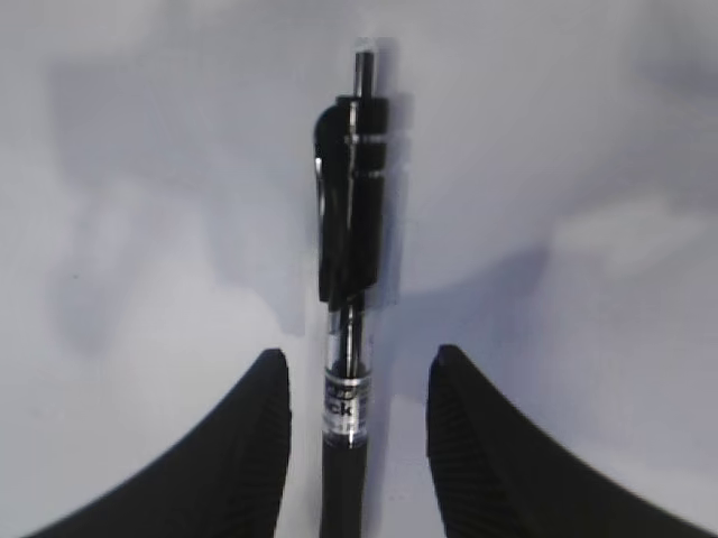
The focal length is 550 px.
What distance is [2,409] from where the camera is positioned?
0.16 m

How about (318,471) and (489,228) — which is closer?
(489,228)

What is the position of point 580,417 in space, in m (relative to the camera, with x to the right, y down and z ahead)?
(0.057, 0.044, 0.144)

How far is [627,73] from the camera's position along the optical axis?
0.12m

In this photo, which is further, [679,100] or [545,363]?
[545,363]

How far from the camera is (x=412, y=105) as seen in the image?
4.90 inches

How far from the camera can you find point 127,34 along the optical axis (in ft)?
0.41

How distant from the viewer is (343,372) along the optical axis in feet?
0.44

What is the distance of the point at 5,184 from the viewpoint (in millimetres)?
138

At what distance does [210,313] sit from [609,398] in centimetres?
10.5

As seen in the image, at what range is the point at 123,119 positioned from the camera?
0.13 metres

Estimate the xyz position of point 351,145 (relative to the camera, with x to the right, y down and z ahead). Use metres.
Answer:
(-0.002, -0.022, 0.118)

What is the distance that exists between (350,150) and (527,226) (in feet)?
0.15

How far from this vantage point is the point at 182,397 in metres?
0.15

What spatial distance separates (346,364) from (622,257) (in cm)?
7.0

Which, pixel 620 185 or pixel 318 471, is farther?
pixel 318 471

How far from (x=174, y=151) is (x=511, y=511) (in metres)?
0.11
